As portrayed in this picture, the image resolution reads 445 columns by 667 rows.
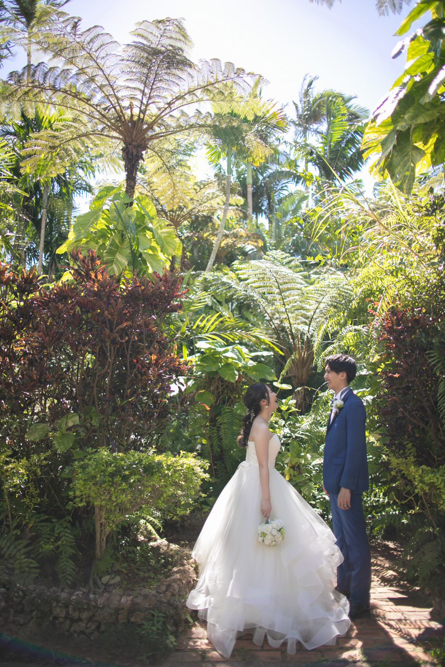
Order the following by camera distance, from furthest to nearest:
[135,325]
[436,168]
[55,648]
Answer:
[436,168] → [135,325] → [55,648]

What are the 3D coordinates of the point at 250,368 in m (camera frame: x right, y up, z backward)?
(0.36, -0.46, -5.70)

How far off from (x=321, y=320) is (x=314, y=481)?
2741 millimetres

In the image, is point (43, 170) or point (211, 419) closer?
point (211, 419)

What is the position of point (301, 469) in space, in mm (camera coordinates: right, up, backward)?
(905, -1570, -5052)

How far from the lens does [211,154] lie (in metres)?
12.5

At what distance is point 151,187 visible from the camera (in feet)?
33.7

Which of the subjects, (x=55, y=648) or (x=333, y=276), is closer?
(x=55, y=648)

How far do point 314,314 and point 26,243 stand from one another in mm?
7106

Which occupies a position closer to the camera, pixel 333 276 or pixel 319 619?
pixel 319 619

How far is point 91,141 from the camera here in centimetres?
721

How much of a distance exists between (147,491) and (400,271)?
3132mm

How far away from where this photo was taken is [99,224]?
203 inches

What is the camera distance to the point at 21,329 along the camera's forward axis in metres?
3.46

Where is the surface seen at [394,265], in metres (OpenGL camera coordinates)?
(1.78, 0.71, -4.54)

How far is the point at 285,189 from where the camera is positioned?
79.4 feet

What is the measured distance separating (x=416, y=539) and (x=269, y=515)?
132cm

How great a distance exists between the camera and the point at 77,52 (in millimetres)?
6166

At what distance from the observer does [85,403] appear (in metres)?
3.55

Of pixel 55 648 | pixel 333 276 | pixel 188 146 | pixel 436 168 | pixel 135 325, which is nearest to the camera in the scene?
pixel 55 648

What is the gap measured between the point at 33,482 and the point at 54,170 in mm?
5661

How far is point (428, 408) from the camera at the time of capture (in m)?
3.64

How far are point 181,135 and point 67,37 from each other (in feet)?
7.78
